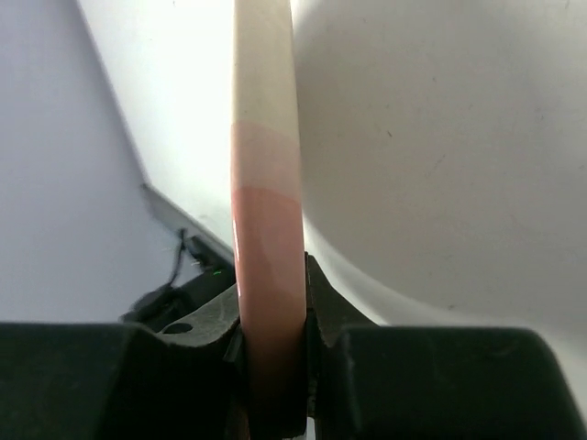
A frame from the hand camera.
Q: Say which is nearer to the lens: the surface at column 55, row 277 or the surface at column 308, row 333.
A: Looks like the surface at column 308, row 333.
Q: camera to the surface at column 71, row 223 distance pls
A: The camera is 610mm from the surface at column 71, row 223.
Q: what depth is the surface at column 275, row 170 at
A: Roughly 80mm.
Q: Does the surface at column 521, row 314 appear closer to the camera than the surface at column 23, row 65 in this picture? Answer yes or no.
A: yes
Q: Calculate the distance from the surface at column 275, row 170 to the surface at column 308, row 333.
A: I'd say 36mm.
